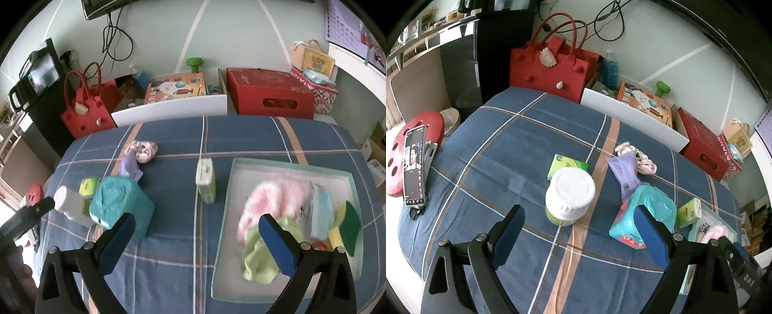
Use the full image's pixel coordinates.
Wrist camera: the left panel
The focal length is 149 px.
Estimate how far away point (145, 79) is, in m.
0.571
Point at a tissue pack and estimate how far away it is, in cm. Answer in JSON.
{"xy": [205, 185], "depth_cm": 20.3}
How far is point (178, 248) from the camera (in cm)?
21.1
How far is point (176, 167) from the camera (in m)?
0.305
